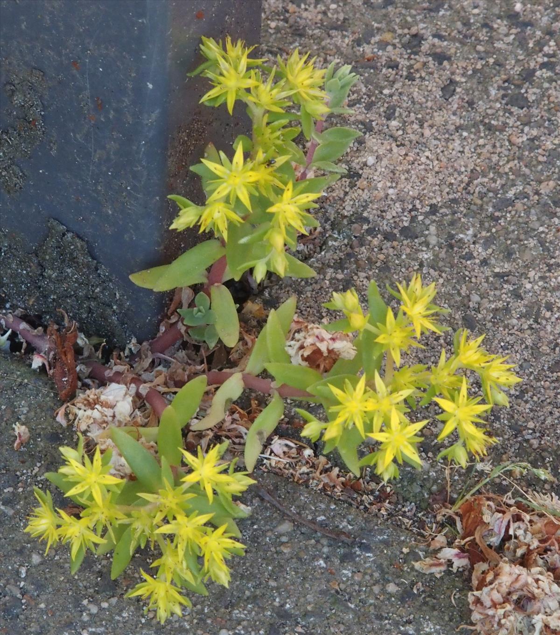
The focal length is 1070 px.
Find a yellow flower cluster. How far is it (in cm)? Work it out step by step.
Pixel: (264, 151)
Edges: (253, 47), (255, 277)
Apparent size = √((255 - 253)² + (277 - 47)²) = 230 px
True size ≈ 6.2 cm
Distance from the camera = focal length × true size / apparent size = 1070 × 6.2 / 230 = 28.8 cm
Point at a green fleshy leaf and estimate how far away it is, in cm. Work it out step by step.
Pixel: (262, 430)
Edges: (245, 464), (279, 395)
Apparent size = √((279 - 245)² + (464 - 395)²) = 77 px
True size ≈ 2.1 cm
Distance from the camera = focal length × true size / apparent size = 1070 × 2.1 / 77 = 29.2 cm
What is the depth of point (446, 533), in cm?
30.9
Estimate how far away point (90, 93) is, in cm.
30.4
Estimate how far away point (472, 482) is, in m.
0.32
